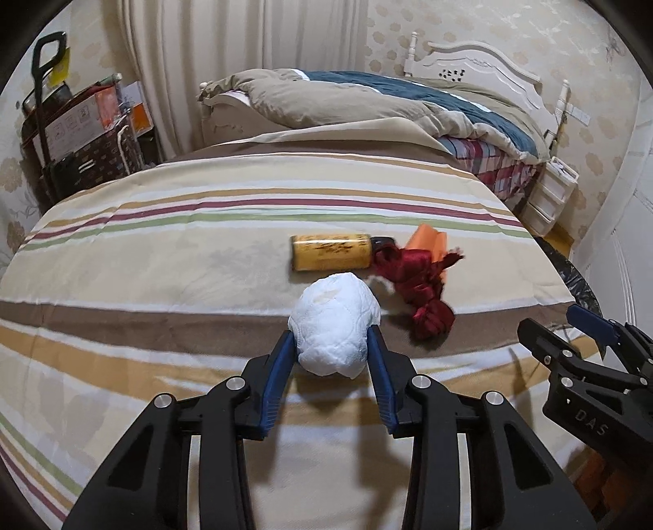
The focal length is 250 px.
Operator: Horizontally in the image, is the yellow bottle on the left or the right of the orange packet?
Robot: Left.
Operator: Is the orange packet a place that the white crumpled paper wad reaches by moving closer to the camera or farther from the camera?
Robot: Farther.
Operator: If the robot picked up the yellow bottle and carried it to the white crumpled paper wad, would that object end up farther from the camera or closer to it than where it started?
Robot: Closer.
Operator: Does the white crumpled paper wad have a width below 2 inches? Yes or no?
Robot: Yes.
Operator: Which is it in the photo: is the orange packet up or down from the white crumpled paper wad?
Robot: Up.
